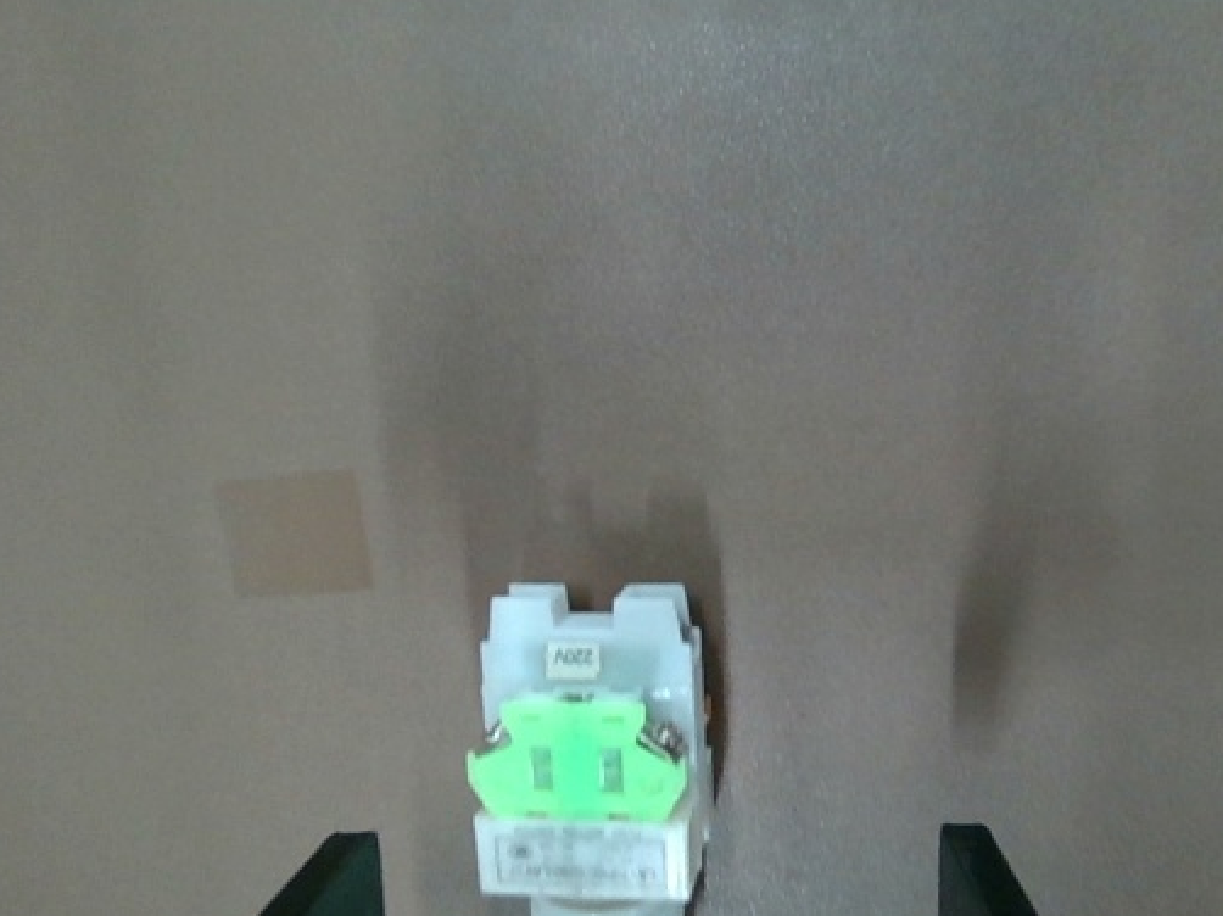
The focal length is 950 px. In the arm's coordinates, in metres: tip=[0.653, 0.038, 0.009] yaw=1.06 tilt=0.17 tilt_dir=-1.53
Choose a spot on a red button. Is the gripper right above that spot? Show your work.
Red button: at (581, 836)
Going straight down, the gripper lands at: (667, 847)
Gap right in the image ≈ -0.012 m
Gap up in the image ≈ 0.008 m
Image right, in the arm's axes = (cos(yaw), sin(yaw)) = (cos(1.06), sin(1.06)) = (0.489, 0.872)
Image up, in the arm's axes = (-sin(yaw), cos(yaw)) = (-0.872, 0.489)
Move = gap right · image right + gap up · image up = -0.012 · (0.489, 0.872) + 0.008 · (-0.872, 0.489) = (-0.013, -0.007) m
Goal = tip + move = (0.653, 0.038) + (-0.013, -0.007) = (0.640, 0.031) m
Distance to move = √((-0.013)² + (-0.007)²) = 0.015 m
Lined up (within 0.02 m)? 0.015 < 0.02, so yes
